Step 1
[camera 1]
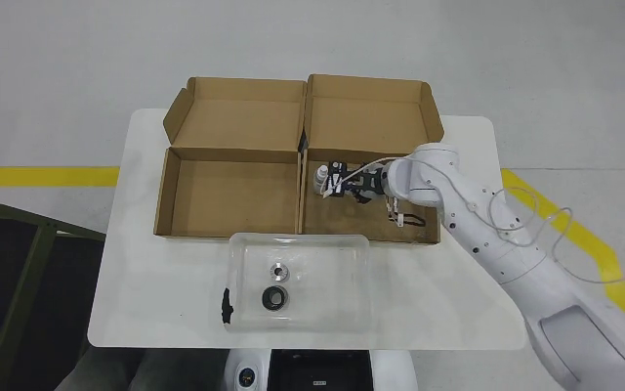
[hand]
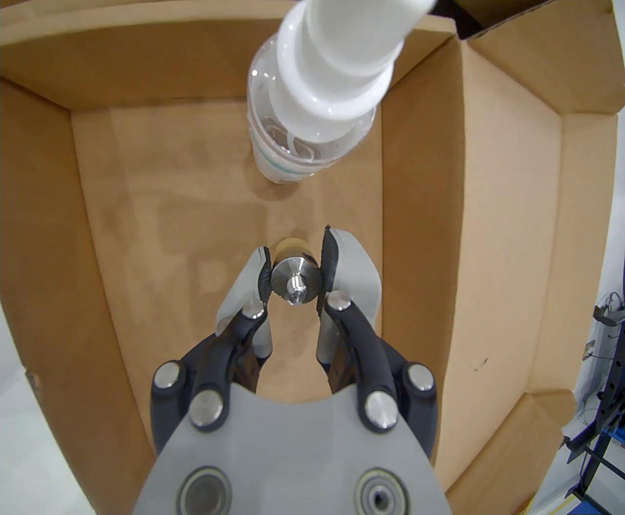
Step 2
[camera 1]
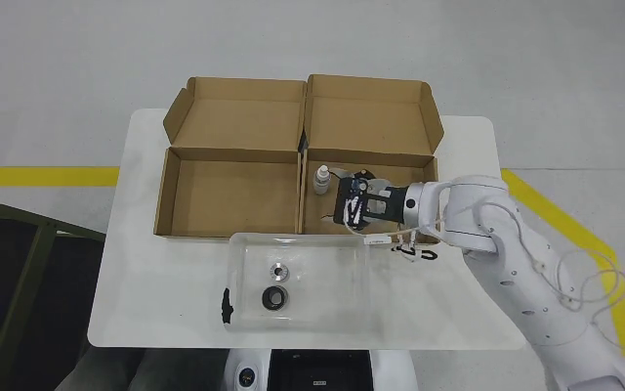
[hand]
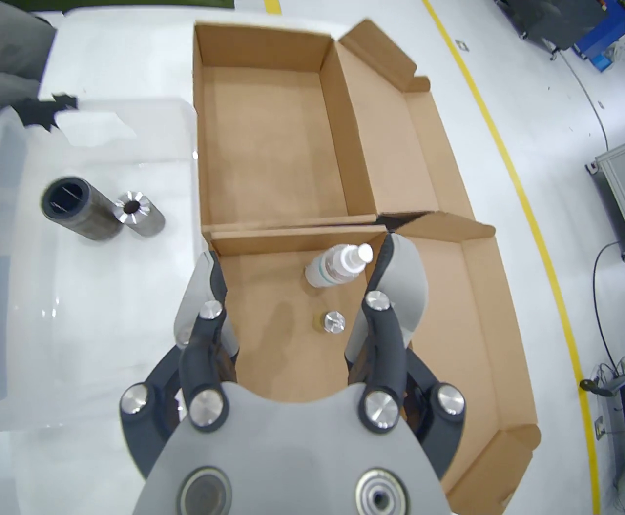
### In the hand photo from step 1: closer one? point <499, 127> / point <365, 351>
Point <365, 351>, it seems.

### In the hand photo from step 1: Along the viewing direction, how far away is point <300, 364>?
Roughly 194 mm.

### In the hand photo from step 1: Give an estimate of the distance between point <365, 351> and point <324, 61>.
approx 75 mm

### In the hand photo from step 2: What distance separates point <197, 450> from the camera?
I'd say 50 mm.

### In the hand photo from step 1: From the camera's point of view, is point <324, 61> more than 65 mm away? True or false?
False

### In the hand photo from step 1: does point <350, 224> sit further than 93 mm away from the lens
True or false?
True

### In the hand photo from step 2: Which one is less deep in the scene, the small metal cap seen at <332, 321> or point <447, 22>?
The small metal cap seen at <332, 321> is in front.

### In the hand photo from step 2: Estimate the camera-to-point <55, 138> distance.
Maybe 249 mm.

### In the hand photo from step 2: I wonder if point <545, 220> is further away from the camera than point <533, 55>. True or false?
False

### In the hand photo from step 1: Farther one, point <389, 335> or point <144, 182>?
The farther one is point <389, 335>.

